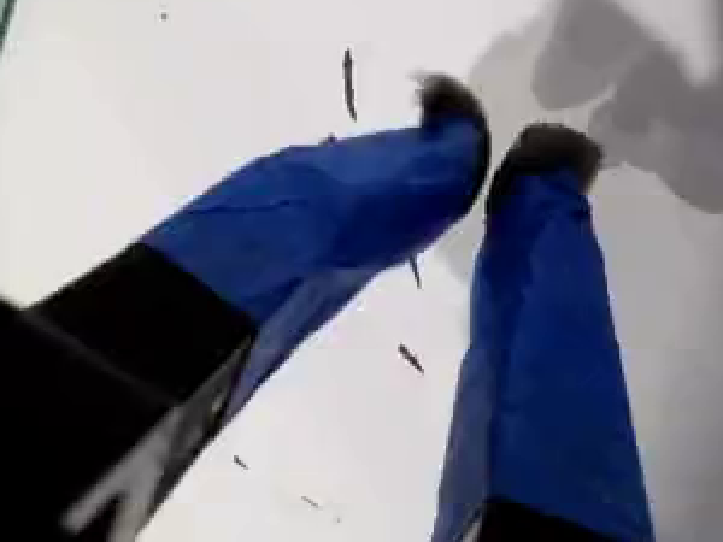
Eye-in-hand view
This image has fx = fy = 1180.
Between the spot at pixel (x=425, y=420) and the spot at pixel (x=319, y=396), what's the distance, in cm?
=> Straight line: 2.9 centimetres.
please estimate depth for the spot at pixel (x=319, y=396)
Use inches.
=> About 9.8 inches from the camera.
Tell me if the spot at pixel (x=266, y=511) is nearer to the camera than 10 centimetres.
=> No
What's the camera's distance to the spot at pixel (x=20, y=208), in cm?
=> About 30.9 centimetres.
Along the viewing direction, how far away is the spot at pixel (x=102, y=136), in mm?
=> Roughly 278 millimetres.
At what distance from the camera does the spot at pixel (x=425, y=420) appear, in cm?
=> Around 22.9 centimetres.
